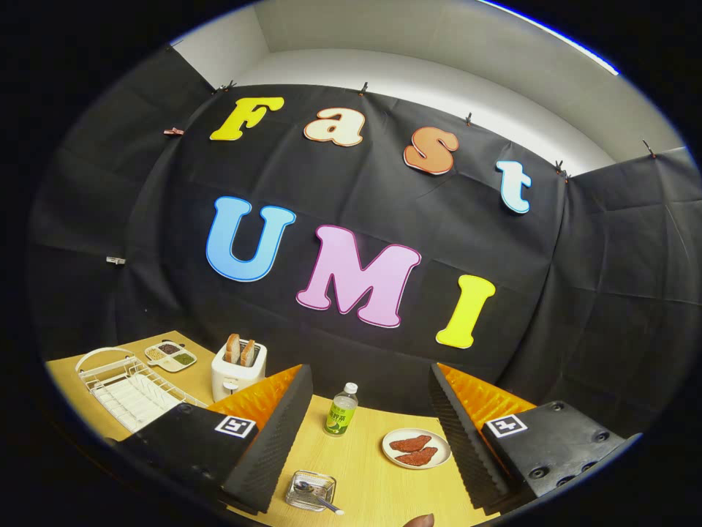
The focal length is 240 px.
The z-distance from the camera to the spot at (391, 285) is 30 inches.
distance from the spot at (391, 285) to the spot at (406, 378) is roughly 15 inches
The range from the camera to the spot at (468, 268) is 30 inches.
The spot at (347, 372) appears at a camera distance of 29 inches.
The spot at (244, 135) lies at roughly 30 inches from the camera.
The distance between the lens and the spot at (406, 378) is 29 inches.
